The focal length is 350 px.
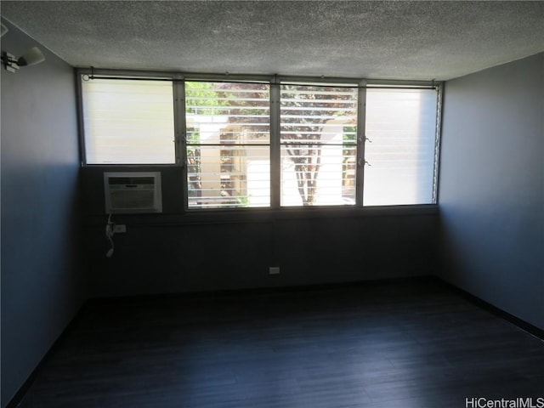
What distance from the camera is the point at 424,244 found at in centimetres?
425

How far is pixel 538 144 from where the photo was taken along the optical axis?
2902 mm

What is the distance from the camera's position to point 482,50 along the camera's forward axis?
2.82 metres

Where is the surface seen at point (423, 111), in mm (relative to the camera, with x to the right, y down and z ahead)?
(1759, -1069, 4105)

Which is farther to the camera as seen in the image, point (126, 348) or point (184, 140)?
point (184, 140)

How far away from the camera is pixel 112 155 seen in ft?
11.7

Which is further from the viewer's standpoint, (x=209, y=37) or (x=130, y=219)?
(x=130, y=219)

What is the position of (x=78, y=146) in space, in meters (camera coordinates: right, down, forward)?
(-1.88, -0.56, 3.44)

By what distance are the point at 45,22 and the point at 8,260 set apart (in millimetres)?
1484

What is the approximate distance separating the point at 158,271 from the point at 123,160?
3.95 ft

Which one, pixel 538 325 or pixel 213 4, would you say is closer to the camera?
pixel 213 4

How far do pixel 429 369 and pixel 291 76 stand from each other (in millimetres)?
2956

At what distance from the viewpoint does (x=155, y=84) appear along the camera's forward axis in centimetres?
355

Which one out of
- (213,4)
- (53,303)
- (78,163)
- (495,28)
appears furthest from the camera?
(78,163)

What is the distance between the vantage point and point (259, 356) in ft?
8.92

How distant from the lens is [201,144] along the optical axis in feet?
12.1

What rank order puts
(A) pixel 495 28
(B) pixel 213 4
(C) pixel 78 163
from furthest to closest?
(C) pixel 78 163 → (A) pixel 495 28 → (B) pixel 213 4

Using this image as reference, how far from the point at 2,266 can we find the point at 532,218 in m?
3.88

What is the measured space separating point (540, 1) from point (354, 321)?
2679 millimetres

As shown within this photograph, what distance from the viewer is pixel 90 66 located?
11.1 ft

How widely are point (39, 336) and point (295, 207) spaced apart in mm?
2543

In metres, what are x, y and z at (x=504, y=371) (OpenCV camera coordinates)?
(1.64, 1.18, 2.49)

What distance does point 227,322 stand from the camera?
329 centimetres
